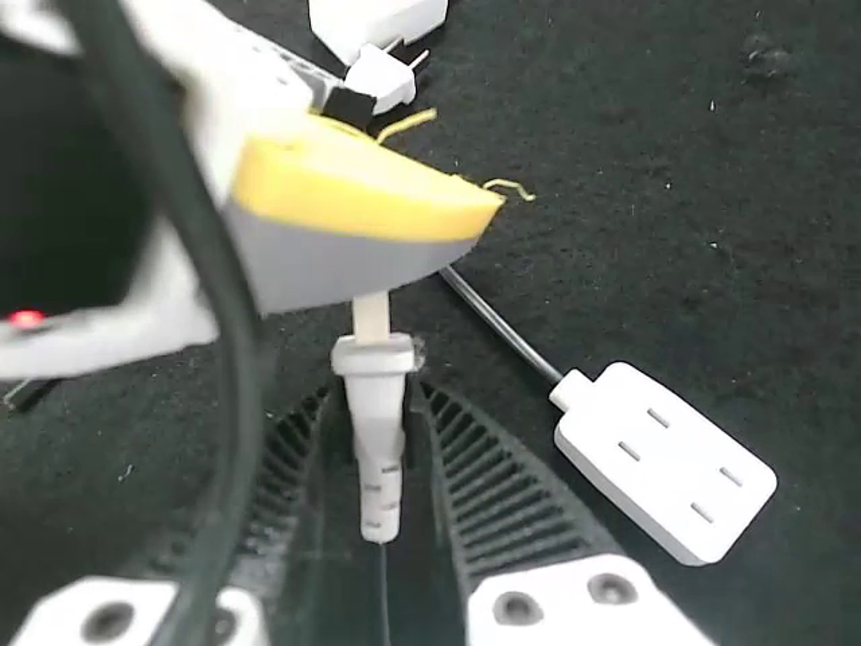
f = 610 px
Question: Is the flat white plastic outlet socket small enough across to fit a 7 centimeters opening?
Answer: yep

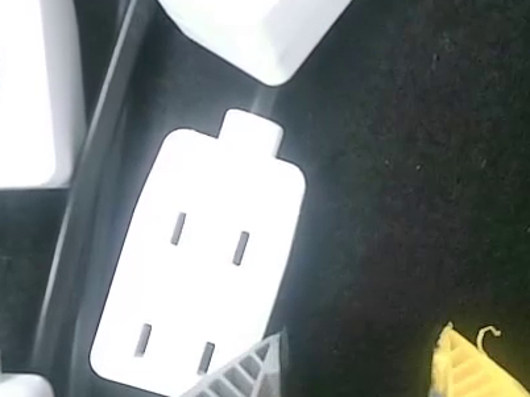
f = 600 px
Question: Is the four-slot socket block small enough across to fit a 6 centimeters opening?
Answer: yep

